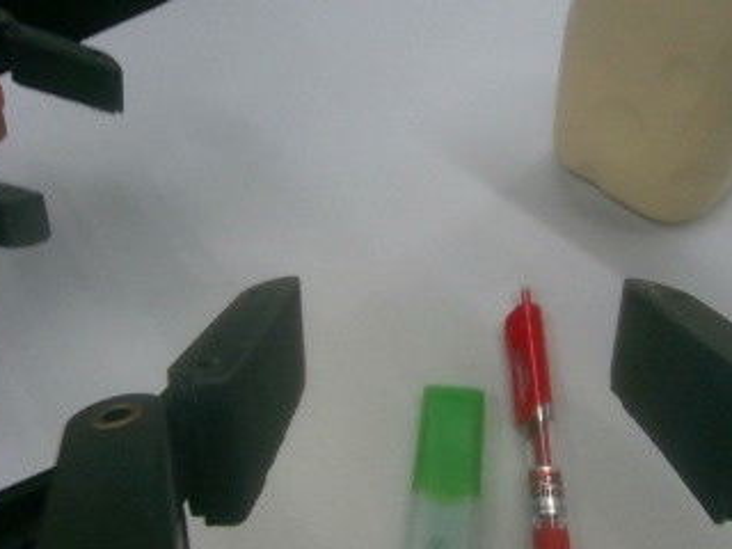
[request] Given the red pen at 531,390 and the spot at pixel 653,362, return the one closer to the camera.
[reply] The spot at pixel 653,362
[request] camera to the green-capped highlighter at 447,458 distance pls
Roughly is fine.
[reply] 0.17 metres
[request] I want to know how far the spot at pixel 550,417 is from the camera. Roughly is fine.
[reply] 0.18 metres
